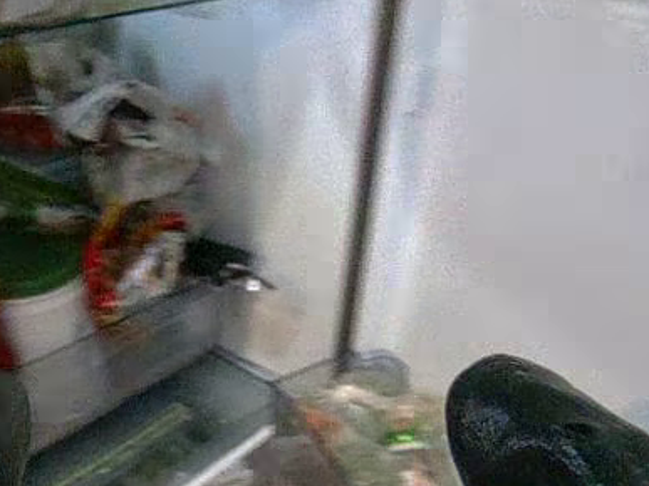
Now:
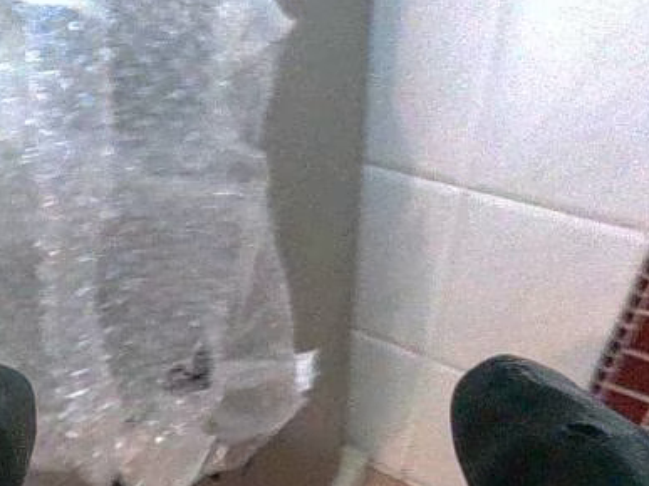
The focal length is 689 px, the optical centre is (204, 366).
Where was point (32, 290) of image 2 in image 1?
out of view
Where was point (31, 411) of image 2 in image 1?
on the gripper
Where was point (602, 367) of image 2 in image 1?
out of view
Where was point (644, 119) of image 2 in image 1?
out of view
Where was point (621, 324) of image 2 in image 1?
out of view
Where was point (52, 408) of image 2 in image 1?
out of view
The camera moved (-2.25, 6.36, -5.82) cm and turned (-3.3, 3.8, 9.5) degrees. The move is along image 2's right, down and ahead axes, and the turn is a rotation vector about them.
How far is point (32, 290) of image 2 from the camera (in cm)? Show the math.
In image 1: out of view, so can't triangulate
Depth: about 22.9 cm
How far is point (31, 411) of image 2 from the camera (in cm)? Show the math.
In image 1: it moves with the camera, so can't triangulate
Depth: about 10.3 cm
